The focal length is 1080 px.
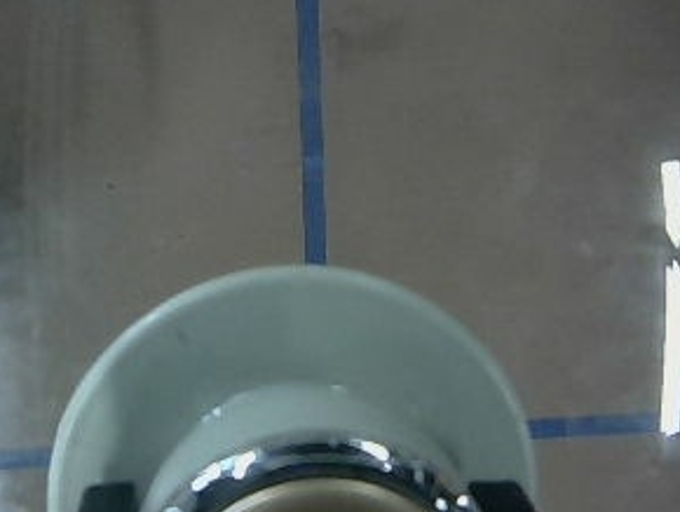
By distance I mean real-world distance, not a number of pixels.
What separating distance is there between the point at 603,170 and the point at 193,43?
191mm

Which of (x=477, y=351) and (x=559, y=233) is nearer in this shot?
(x=477, y=351)

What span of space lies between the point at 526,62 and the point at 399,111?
59 mm

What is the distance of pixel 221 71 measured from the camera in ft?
1.539

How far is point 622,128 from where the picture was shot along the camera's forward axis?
0.491 metres

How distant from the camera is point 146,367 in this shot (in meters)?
0.148

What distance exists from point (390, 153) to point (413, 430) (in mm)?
349

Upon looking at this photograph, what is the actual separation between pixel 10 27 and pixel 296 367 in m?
0.346

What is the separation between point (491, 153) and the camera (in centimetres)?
49.2

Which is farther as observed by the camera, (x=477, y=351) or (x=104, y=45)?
(x=104, y=45)

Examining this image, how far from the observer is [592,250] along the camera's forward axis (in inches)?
19.90

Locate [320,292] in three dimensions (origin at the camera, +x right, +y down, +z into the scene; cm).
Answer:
(-0.3, 0.5, 15.1)

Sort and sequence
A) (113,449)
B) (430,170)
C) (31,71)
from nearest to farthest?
(113,449)
(31,71)
(430,170)

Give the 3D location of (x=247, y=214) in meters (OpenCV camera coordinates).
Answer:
(-0.042, -0.018, 0.488)

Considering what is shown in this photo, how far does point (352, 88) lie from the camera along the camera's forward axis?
0.478 m

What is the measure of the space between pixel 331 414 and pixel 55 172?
35.6 cm

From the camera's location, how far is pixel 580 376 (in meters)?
0.520

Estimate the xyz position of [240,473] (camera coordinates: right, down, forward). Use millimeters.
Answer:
(-12, 26, 132)

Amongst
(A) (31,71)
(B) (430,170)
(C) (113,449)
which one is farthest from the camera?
(B) (430,170)

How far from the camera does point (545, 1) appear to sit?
0.475m

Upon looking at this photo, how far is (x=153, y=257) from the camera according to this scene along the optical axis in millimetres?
489

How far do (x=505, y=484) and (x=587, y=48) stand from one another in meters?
0.356

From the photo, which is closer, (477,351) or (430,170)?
(477,351)
